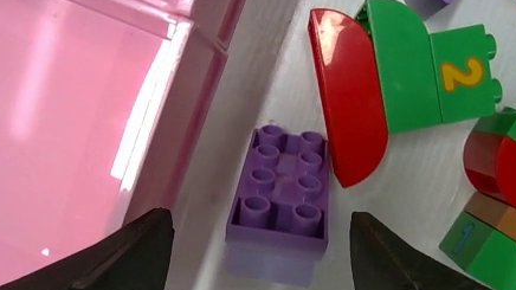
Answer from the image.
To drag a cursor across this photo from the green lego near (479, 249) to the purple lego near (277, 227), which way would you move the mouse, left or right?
left

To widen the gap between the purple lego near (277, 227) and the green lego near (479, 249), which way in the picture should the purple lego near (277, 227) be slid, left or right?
left

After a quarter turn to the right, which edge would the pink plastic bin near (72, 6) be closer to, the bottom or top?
top

